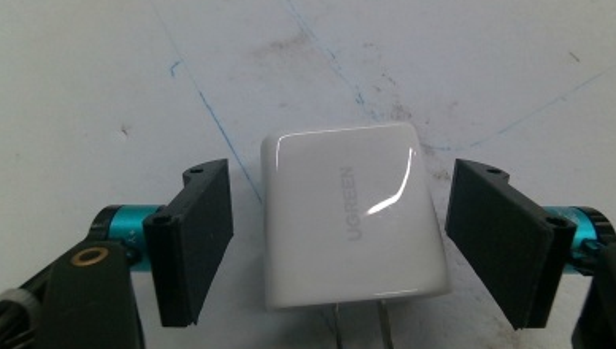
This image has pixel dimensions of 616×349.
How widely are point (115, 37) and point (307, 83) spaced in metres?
0.090

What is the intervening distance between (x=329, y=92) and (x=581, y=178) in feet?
0.320

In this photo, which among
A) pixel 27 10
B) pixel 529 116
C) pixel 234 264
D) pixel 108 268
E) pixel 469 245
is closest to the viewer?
pixel 108 268

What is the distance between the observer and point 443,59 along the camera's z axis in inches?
5.71

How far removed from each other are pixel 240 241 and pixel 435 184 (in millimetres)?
71

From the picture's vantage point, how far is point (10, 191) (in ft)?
0.411

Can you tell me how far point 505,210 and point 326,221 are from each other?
0.043 meters

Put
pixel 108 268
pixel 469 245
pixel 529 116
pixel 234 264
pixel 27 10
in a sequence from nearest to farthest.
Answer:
1. pixel 108 268
2. pixel 469 245
3. pixel 234 264
4. pixel 529 116
5. pixel 27 10

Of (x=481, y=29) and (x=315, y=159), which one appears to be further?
(x=481, y=29)

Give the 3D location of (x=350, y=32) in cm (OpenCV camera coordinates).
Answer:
(1.9, -6.3, 15.2)

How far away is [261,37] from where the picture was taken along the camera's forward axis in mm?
152

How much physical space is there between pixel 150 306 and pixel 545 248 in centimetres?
9.5

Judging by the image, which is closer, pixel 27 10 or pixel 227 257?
pixel 227 257

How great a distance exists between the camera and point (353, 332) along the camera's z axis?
103mm

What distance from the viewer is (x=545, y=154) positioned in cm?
12.6

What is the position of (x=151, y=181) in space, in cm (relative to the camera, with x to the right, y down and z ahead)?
(-5.7, 0.3, 12.5)

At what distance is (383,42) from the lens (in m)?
0.150

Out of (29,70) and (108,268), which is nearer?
(108,268)

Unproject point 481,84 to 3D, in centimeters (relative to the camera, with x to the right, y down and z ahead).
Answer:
(7.1, -3.6, 13.9)

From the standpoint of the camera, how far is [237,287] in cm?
10.9

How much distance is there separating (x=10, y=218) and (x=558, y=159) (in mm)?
198

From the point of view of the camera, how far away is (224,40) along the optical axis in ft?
0.499

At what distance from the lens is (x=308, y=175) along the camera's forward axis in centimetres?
9.8
